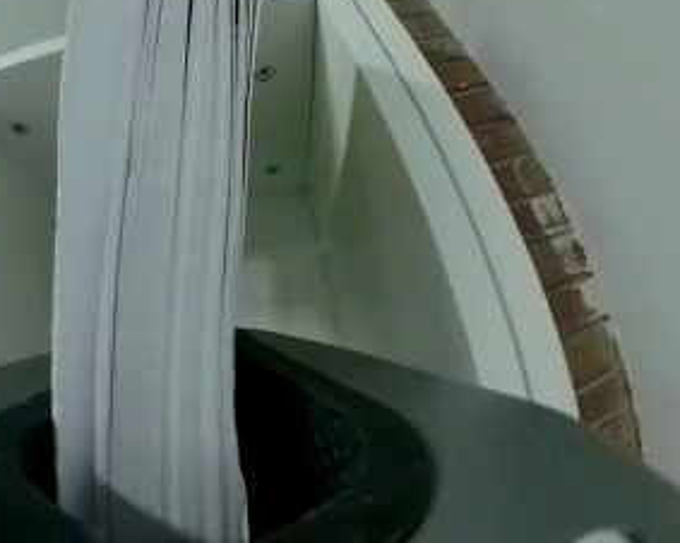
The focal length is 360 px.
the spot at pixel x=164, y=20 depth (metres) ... 0.06
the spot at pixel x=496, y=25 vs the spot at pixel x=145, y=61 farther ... spot at pixel x=496, y=25
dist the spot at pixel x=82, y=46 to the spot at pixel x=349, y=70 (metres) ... 0.14
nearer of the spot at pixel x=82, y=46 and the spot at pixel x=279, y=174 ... spot at pixel x=82, y=46
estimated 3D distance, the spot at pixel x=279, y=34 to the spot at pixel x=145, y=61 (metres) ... 0.15
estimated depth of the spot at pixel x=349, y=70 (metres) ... 0.17
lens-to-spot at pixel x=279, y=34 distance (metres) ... 0.18
